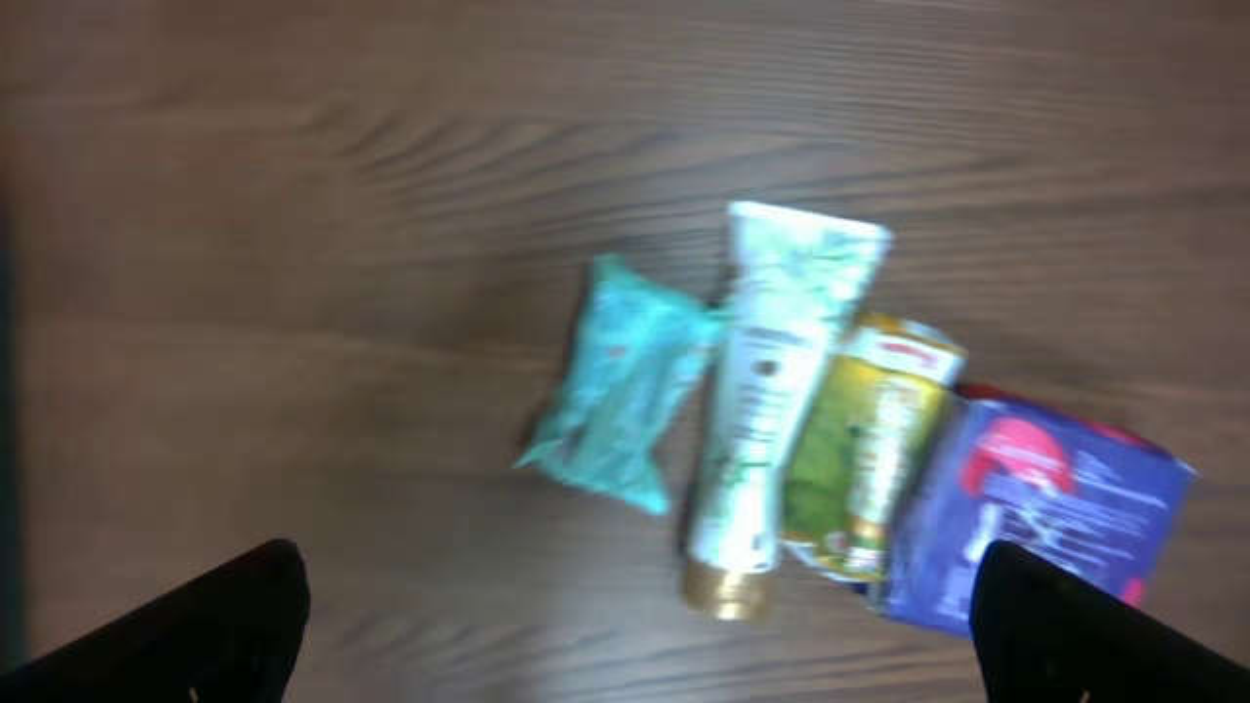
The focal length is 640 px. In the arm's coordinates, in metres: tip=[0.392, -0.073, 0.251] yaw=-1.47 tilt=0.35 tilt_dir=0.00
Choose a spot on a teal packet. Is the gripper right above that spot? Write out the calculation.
Teal packet: pixel (649, 330)
Going straight down, the gripper lands at: (609, 373)
Offset right in the image ≈ 0.019 m
Offset up in the image ≈ 0.022 m
Image right, in the arm's axes = (cos(yaw), sin(yaw)) = (cos(-1.47), sin(-1.47)) = (0.101, -0.995)
Image up, in the arm's axes = (-sin(yaw), cos(yaw)) = (0.995, 0.101)
Move = offset right × image right + offset up × image up = 0.019 × (0.101, -0.995) + 0.022 × (0.995, 0.101) = (0.024, -0.017) m
New position = tip + move = (0.392, -0.073) + (0.024, -0.017) = (0.416, -0.090) m
Distance to move = √(0.024² + (-0.017)²) = 0.029 m
Lined up (within 0.02 m)? 0.029 ≥ 0.02, so no
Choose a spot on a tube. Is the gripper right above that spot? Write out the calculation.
Tube: pixel (809, 254)
Going straight down, the gripper lands at: (609, 373)
Offset right in the image ≈ 0.102 m
Offset up in the image ≈ 0.060 m
Image right, in the arm's axes = (cos(yaw), sin(yaw)) = (cos(-1.47), sin(-1.47)) = (0.101, -0.995)
Image up, in the arm's axes = (-sin(yaw), cos(yaw)) = (0.995, 0.101)
Move = offset right × image right + offset up × image up = 0.102 × (0.101, -0.995) + 0.060 × (0.995, 0.101) = (0.070, -0.095) m
New position = tip + move = (0.392, -0.073) + (0.070, -0.095) = (0.462, -0.168) m
Distance to move = √(0.070² + (-0.095)²) = 0.118 m
Lined up (within 0.02 m)? 0.118 ≥ 0.02, so no
